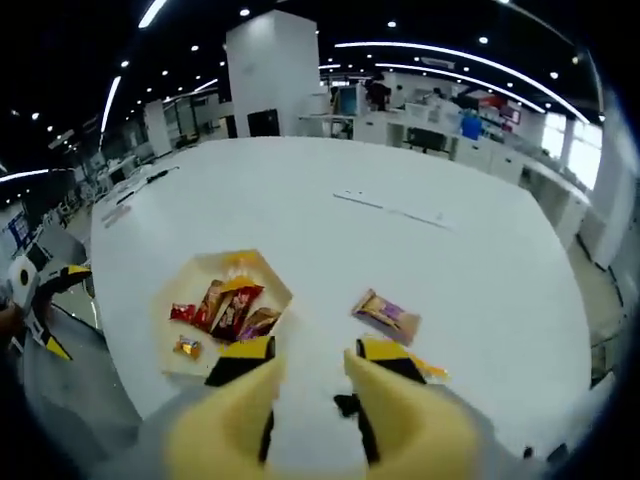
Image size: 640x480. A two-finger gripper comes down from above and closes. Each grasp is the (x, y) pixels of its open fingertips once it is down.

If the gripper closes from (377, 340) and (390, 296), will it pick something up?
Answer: Yes

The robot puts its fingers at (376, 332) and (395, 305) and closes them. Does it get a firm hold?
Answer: Yes

